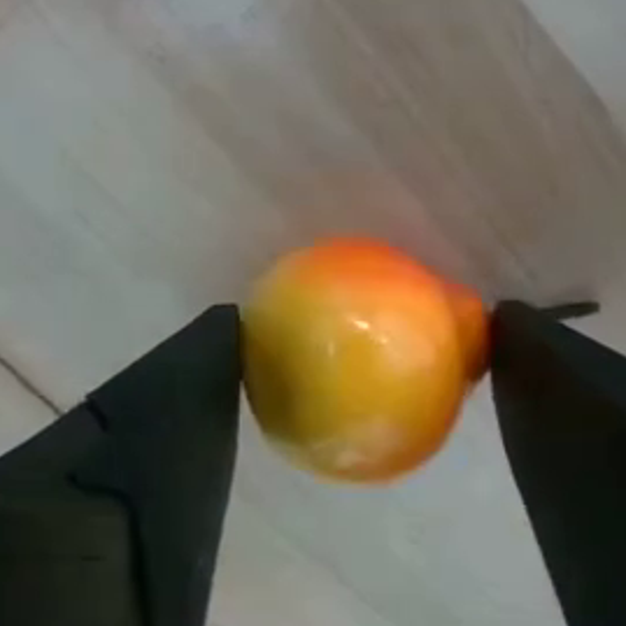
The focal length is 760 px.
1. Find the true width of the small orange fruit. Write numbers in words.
Thirty-one millimetres.
